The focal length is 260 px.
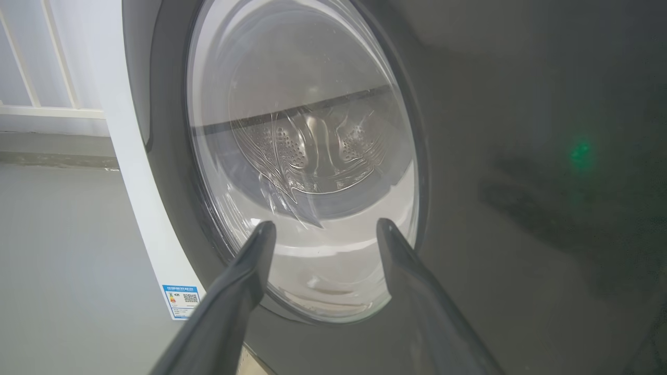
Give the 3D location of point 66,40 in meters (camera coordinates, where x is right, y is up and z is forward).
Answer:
(-0.988, 0.527, 0.880)

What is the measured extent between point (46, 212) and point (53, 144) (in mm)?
442

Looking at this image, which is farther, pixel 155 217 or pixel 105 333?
pixel 105 333

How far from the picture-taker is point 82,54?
2.982 ft

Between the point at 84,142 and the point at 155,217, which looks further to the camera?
the point at 84,142

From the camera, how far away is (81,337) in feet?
1.612

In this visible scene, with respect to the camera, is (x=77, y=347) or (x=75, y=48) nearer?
(x=77, y=347)

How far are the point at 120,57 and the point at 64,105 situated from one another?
1.115 meters

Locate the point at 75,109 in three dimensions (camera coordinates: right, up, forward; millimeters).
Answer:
(-1063, 301, 1003)

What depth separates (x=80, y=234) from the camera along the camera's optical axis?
0.728 metres

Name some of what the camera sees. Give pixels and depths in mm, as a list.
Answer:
- blue label sticker [183, 299]: 505 mm

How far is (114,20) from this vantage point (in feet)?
0.903

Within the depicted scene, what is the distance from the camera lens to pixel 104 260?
664mm

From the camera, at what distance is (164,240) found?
42.9cm

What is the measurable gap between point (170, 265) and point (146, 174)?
0.187 metres

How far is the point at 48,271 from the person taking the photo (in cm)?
61.0

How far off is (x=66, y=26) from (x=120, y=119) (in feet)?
3.242

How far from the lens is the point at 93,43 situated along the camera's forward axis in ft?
0.931
